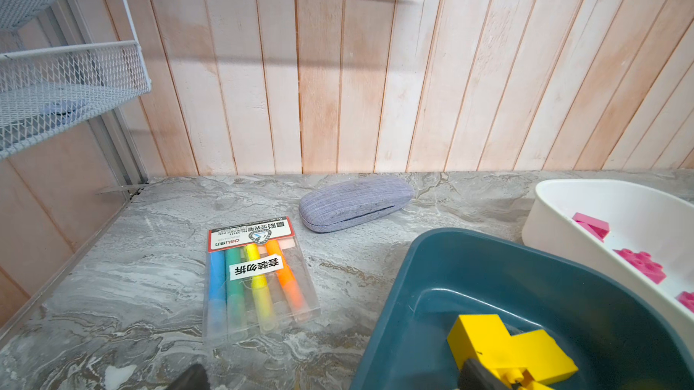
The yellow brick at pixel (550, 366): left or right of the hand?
right
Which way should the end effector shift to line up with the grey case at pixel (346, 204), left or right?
right
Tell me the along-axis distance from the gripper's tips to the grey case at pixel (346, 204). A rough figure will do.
9 in
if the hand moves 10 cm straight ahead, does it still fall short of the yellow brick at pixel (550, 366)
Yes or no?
no
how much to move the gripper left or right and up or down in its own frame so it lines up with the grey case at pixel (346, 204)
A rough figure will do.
1 in right and 1 in down
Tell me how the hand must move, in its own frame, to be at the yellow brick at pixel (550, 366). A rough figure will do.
6 in right, 3 in down and 2 in forward
